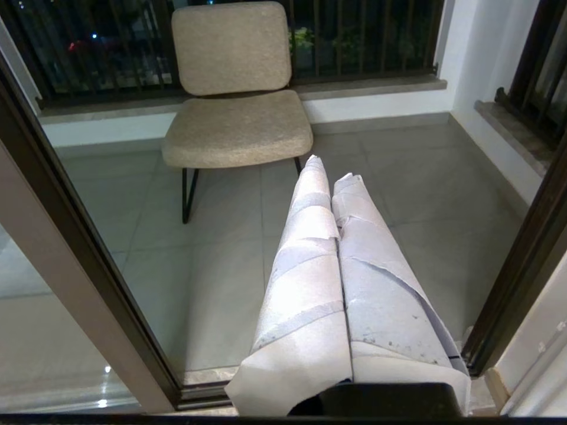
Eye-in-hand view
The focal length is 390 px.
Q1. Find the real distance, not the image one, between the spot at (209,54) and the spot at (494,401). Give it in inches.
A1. 68.4 in

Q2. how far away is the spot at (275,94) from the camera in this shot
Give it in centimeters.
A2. 187.9 cm

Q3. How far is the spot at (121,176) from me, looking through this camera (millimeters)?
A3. 2105 mm

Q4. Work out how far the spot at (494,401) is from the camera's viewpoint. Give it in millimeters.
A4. 980 mm

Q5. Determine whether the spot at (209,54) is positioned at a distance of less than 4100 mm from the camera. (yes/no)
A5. Yes

